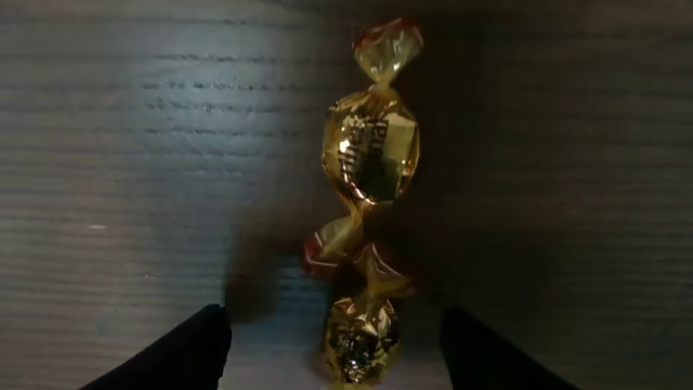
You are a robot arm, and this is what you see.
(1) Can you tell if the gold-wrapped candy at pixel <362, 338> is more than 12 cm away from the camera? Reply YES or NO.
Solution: NO.
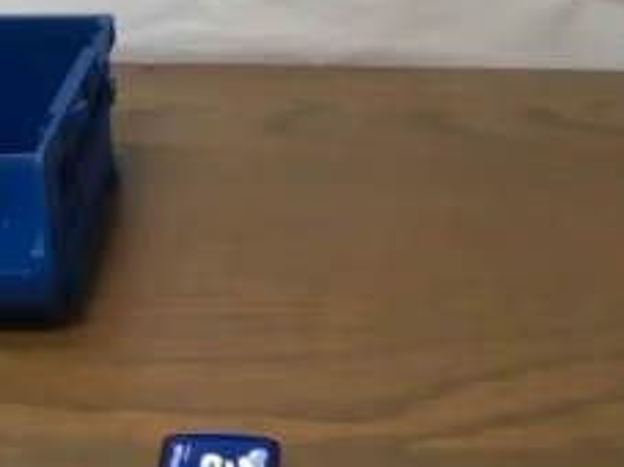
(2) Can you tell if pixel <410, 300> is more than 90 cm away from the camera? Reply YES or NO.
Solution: NO.
